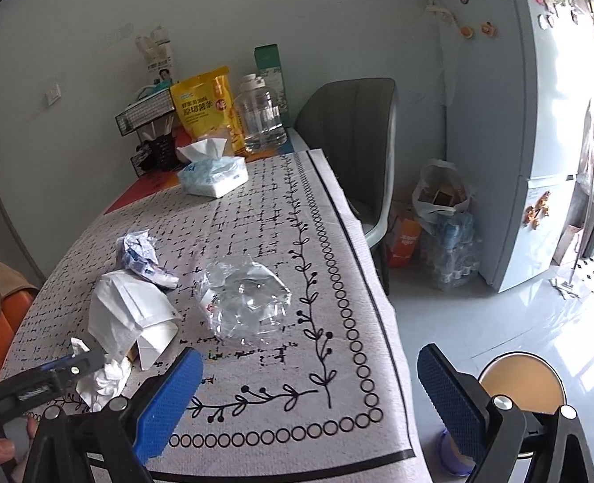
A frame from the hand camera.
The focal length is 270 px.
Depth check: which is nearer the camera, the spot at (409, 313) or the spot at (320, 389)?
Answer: spot at (320, 389)
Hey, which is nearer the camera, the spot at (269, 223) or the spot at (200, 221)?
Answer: spot at (269, 223)
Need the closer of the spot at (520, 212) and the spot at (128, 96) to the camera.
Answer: spot at (520, 212)
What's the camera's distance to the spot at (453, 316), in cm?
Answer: 97
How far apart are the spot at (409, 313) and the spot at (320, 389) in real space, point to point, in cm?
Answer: 99
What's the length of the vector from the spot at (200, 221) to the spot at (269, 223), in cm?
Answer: 14
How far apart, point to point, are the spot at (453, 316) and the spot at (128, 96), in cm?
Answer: 166
